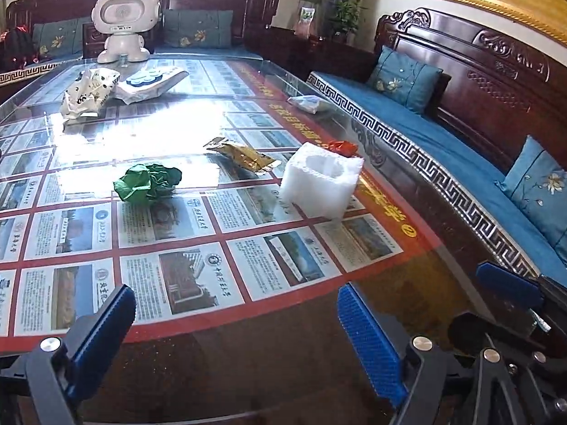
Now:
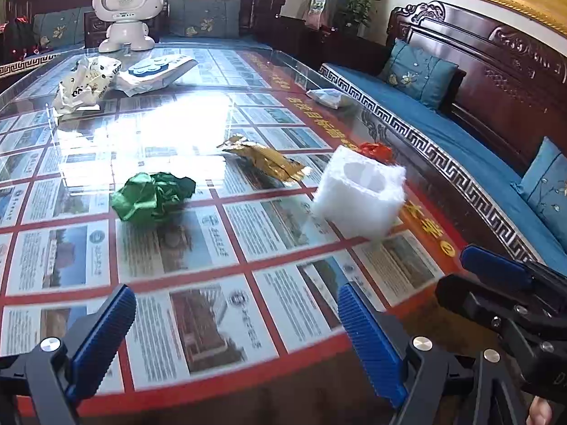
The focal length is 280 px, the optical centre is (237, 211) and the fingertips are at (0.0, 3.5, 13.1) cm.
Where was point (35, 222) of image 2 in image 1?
[49, 205]
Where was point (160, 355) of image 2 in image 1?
[149, 301]
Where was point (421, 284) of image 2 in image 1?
[378, 257]
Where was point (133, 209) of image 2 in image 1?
[132, 191]
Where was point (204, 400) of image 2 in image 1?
[182, 334]
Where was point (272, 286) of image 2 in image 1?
[242, 251]
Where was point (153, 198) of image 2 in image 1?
[147, 183]
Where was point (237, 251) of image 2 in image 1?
[215, 225]
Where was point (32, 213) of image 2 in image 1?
[46, 198]
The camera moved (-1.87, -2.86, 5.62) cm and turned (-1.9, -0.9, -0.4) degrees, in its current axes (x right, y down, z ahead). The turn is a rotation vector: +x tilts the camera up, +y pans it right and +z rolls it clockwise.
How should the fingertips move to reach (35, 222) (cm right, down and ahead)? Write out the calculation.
Same point in image 1: (49, 205)
Lens distortion: too large to triangulate
Depth ≈ 21.9 cm
Right of the camera ≈ -19.6 cm
Down from the camera ≈ 1.1 cm
Offset = (right, down, depth) - fingertips = (-19.6, 1.1, 21.9) - (0.0, 3.5, 13.1) = (-19.6, -2.4, 8.8) cm
Between the fingers? no
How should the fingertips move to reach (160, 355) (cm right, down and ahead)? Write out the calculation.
Same point in image 1: (149, 301)
Lens distortion: too large to triangulate
Depth ≈ 15.8 cm
Right of the camera ≈ -5.0 cm
Down from the camera ≈ 9.3 cm
Offset = (right, down, depth) - fingertips = (-5.0, 9.3, 15.8) - (0.0, 3.5, 13.1) = (-5.0, 5.8, 2.7) cm
Between the fingers? no
